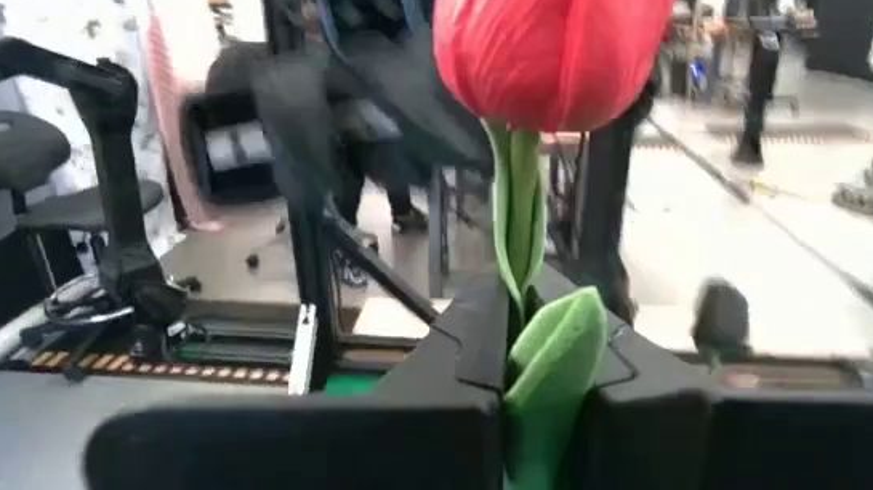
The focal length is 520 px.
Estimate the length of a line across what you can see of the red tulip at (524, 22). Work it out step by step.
Actual size ≈ 3.8 cm
Edge pixels: (434, 22), (665, 22)
Size in pixels = 665 - 434 = 231 px
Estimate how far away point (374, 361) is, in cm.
72.7
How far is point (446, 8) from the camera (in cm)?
8.7
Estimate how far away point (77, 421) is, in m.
1.79
